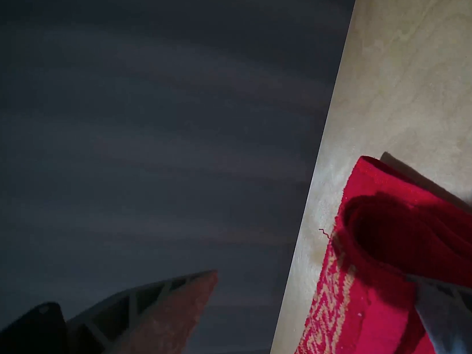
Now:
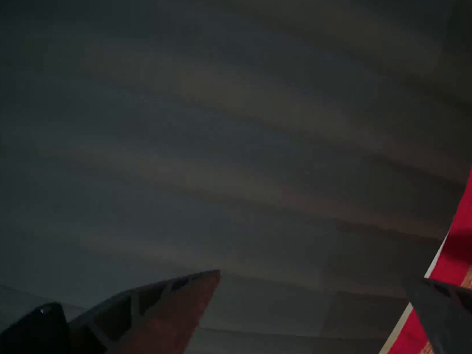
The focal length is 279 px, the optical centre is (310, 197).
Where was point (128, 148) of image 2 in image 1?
[80, 210]
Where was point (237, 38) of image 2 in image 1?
[160, 106]
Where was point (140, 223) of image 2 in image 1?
[100, 271]
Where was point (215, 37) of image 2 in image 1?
[140, 109]
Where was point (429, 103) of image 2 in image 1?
hidden
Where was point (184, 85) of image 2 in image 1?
[120, 152]
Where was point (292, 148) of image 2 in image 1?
[224, 190]
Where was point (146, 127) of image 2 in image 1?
[92, 191]
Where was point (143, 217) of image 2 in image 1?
[102, 266]
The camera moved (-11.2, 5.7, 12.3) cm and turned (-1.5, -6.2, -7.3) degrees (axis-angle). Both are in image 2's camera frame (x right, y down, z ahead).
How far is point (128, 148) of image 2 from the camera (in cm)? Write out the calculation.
Same point in image 1: (80, 210)
Lens distortion: too large to triangulate
Estimated depth: about 60.7 cm
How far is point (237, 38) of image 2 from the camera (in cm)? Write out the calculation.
Same point in image 1: (160, 106)
Lens distortion: too large to triangulate
Estimated depth: about 56.7 cm
